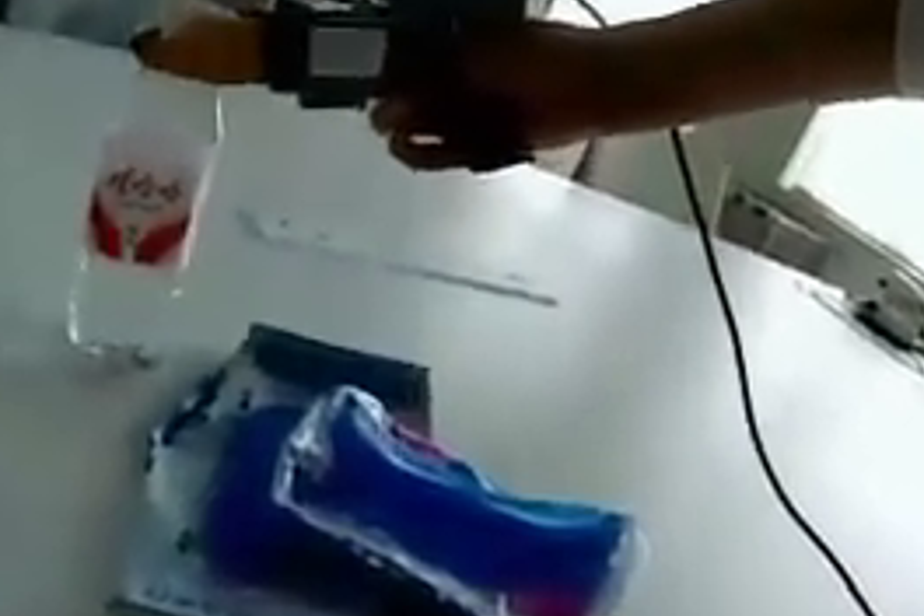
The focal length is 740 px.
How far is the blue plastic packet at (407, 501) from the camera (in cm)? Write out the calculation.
Physical span: about 13.8 cm
Edge pixels: (285, 442), (616, 601)
Span in the image = sqrt((616 - 285)^2 + (601 - 442)^2) = 367 px
Distance from the camera = focal length * physical span / span in the image = 740 * 13.8 / 367 = 27.8 cm
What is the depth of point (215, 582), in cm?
23.1
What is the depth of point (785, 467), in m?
0.596
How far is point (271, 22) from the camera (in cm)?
25.4
